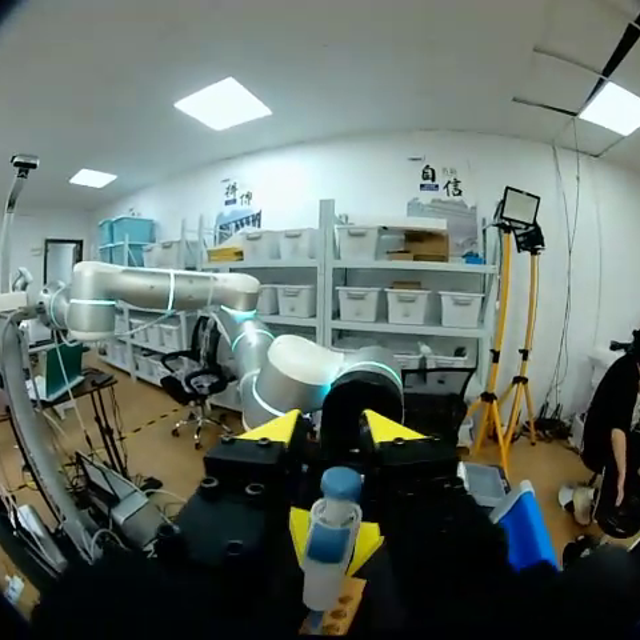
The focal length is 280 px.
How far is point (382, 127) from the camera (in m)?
2.099
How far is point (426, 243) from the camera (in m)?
1.918
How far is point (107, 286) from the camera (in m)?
0.464
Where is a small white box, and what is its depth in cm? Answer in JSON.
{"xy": [359, 300], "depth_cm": 185.2}
